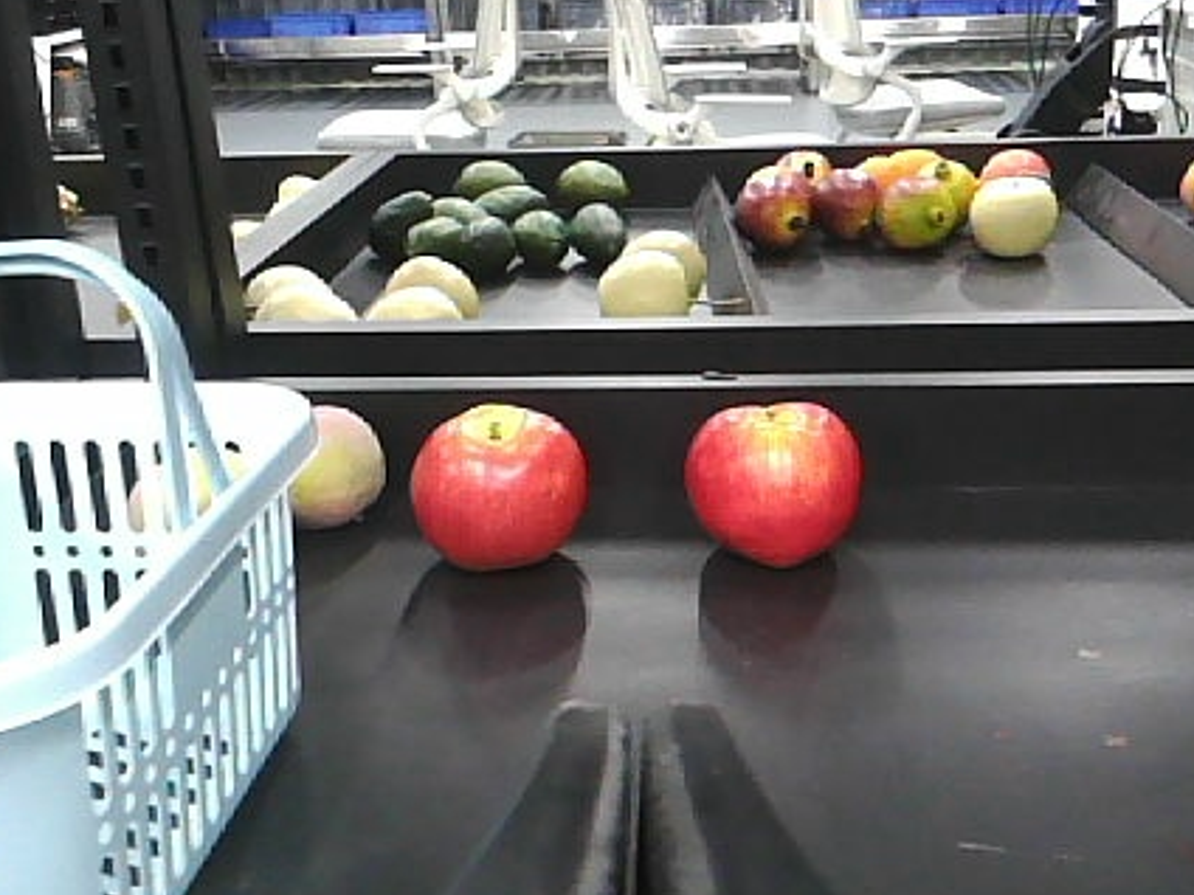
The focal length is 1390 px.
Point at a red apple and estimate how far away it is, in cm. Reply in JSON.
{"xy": [499, 482], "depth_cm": 75.1}
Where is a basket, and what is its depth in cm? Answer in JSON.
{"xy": [15, 688], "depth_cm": 39.2}
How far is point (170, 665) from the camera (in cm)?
48.2
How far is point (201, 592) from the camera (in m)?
0.51
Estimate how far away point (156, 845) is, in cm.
49.7
